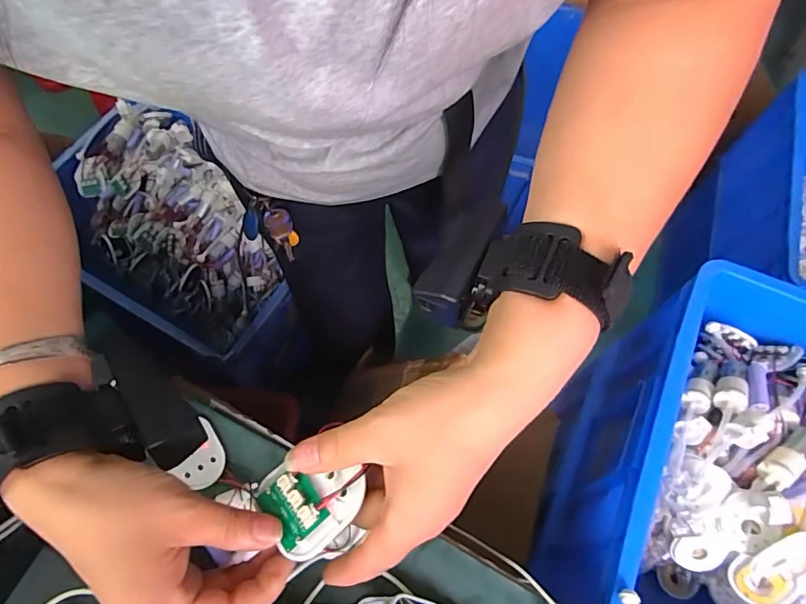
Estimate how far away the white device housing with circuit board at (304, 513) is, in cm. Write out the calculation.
Edge pixels: (255, 499), (364, 499)
True size ≈ 5.6 cm
Size in the image = 364 - 255 = 109 px
Focal length ≈ 470 px
Depth = focal length × true size / size in the image = 470 × 5.6 / 109 = 24.1 cm
